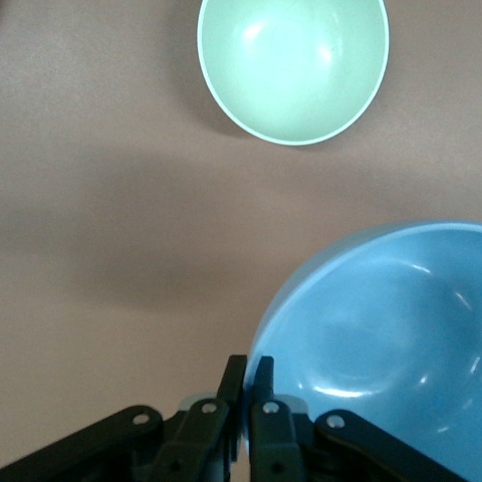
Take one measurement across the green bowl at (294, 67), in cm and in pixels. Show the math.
Physical size ≈ 12.8 cm
Edges: (203, 72), (383, 72)
Size in pixels = 383 − 203 = 180 px
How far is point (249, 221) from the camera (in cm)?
35.7
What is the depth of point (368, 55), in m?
0.289
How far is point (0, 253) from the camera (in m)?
0.329
